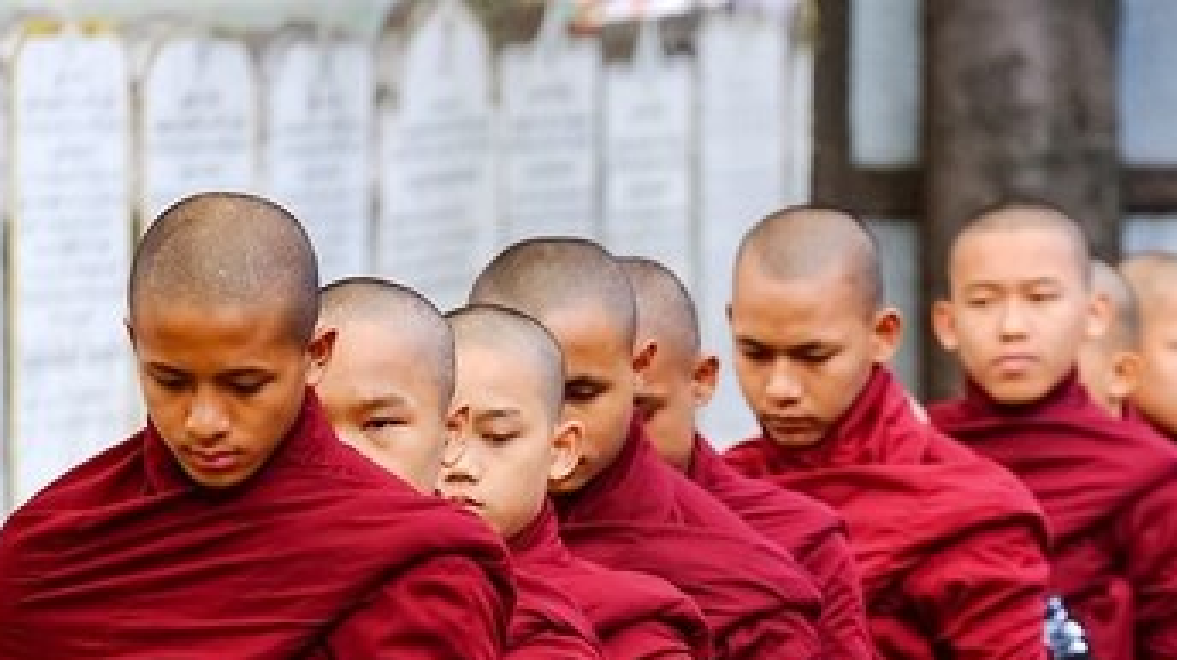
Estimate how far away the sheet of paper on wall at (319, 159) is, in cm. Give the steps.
Edge pixels: (323, 39), (323, 280)
Actual size ~ 37.3 cm
Apparent size = 280 - 39 = 241 px
Focal length ~ 8340 px
Depth = focal length * actual size / apparent size = 8340 * 37.3 / 241 = 1290.8 cm
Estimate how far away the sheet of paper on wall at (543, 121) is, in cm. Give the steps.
Edge pixels: (552, 0), (552, 235)
Actual size ~ 40.0 cm
Apparent size = 235 - 0 = 235 px
Depth = focal length * actual size / apparent size = 8340 * 40.0 / 235 = 1419.6 cm
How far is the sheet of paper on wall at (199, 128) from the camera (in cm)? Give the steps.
Edge pixels: (197, 35), (195, 193)
Actual size ~ 23.3 cm
Apparent size = sqrt((197 - 195)**2 + (193 - 35)**2) = 158 px
Depth = focal length * actual size / apparent size = 8340 * 23.3 / 158 = 1229.9 cm
